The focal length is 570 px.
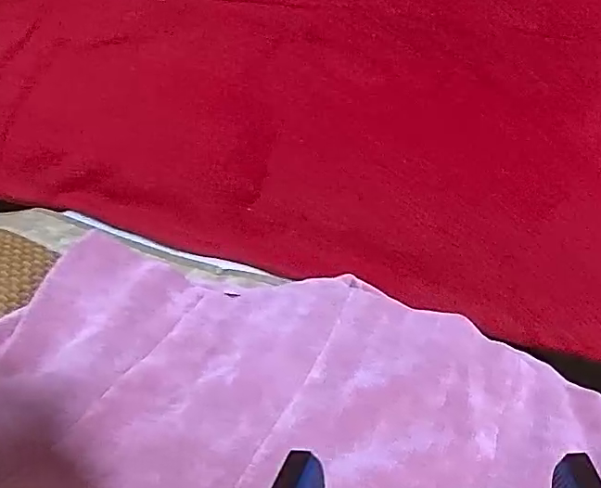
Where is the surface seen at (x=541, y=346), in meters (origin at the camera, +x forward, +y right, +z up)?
(0.387, 0.175, -0.074)

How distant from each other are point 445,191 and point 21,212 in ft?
1.286

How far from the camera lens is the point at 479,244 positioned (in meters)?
0.420

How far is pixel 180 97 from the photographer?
528 mm

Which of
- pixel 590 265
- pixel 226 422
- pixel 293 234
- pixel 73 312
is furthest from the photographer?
pixel 293 234

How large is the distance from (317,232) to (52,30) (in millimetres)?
421

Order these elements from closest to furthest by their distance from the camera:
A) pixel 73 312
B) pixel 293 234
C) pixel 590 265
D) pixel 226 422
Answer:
pixel 226 422 < pixel 73 312 < pixel 590 265 < pixel 293 234

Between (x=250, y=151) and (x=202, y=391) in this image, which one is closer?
(x=202, y=391)

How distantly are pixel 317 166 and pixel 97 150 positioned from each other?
0.739ft

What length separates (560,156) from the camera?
414 millimetres

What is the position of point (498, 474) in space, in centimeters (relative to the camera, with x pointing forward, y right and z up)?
(22.9, 8.6, -10.3)

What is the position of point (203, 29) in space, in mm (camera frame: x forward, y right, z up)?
(539, -104, 213)

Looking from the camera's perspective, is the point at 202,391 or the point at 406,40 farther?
the point at 406,40

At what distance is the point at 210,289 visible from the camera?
365mm

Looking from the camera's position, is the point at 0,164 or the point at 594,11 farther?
the point at 0,164

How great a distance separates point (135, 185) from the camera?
51.9 cm

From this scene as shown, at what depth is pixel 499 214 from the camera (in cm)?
42.0

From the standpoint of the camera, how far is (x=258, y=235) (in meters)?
0.485

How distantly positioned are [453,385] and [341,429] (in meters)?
0.066

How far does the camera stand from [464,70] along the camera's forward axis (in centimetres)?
45.6

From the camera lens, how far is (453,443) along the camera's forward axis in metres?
0.239

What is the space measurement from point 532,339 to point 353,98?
0.820 feet

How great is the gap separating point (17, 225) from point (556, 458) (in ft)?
1.532
